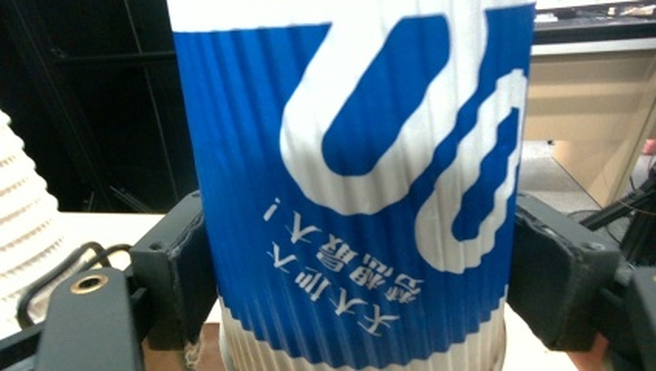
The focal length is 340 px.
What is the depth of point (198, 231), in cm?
7.5
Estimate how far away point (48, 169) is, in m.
1.261
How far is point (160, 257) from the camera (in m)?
0.065
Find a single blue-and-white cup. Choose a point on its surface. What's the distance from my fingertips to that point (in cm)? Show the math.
Where the fingertips would meet: at (353, 204), depth ~ 11.2 cm
Single blue-and-white cup: at (348, 178), depth ~ 5.0 cm
Forward = object depth - fingertip depth = 5.0 - 11.2 = -6.2 cm
Right of the fingertips ~ -0.6 cm
Down from the fingertips ~ -0.8 cm
Total distance = sqrt(forward**2 + right**2 + down**2) = sqrt((-6.2)**2 + (-0.6)**2 + (-0.8)**2) = 6.3 cm
